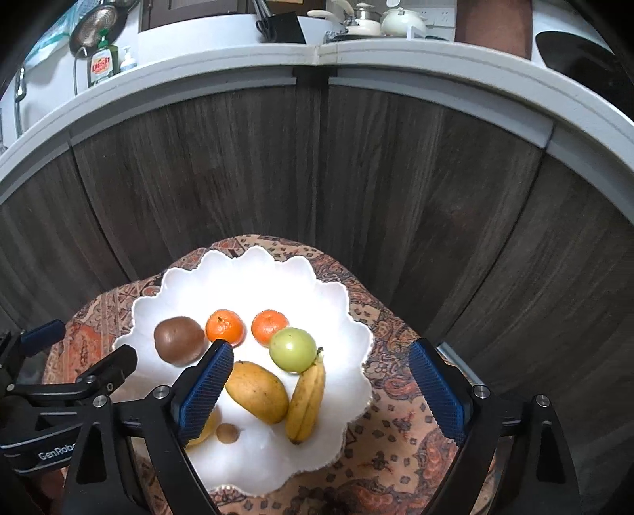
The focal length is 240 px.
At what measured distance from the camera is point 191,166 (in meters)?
0.343

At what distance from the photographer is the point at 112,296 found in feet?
1.048

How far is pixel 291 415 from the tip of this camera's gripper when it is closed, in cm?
12.4

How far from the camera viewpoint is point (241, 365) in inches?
9.01

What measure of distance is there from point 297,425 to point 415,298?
264 mm

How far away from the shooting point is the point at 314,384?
0.739ft

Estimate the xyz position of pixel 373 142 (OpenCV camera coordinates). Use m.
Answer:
(0.077, -0.189, 0.314)

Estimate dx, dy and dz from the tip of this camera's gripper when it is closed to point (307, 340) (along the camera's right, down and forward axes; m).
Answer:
(-0.014, 0.033, 0.114)

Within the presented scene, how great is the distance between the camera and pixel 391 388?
0.829 feet

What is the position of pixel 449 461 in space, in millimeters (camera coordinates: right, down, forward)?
(143, 210, 181)

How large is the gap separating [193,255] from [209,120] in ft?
0.773

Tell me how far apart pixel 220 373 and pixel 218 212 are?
401 mm

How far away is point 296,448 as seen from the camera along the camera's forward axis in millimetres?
187

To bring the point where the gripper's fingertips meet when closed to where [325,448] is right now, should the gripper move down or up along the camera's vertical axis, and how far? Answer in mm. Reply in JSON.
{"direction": "down", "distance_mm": 111}

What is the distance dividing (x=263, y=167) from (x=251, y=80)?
171 mm

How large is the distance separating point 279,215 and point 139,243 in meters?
0.301

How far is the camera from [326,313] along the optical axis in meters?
0.277

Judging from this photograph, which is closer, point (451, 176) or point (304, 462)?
point (304, 462)

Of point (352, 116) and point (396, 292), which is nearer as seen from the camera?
point (352, 116)

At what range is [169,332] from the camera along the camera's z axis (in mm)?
228

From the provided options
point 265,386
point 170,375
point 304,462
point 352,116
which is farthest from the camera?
point 352,116

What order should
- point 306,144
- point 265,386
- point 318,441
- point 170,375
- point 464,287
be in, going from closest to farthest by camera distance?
1. point 318,441
2. point 265,386
3. point 170,375
4. point 464,287
5. point 306,144

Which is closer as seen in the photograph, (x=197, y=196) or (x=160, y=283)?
(x=160, y=283)

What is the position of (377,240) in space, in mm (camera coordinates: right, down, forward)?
(95, -53, 399)

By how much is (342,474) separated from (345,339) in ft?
0.488

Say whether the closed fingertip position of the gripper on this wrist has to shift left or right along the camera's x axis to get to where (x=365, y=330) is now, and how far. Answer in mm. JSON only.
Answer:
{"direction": "right", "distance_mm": 43}

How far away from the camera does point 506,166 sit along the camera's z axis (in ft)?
0.560
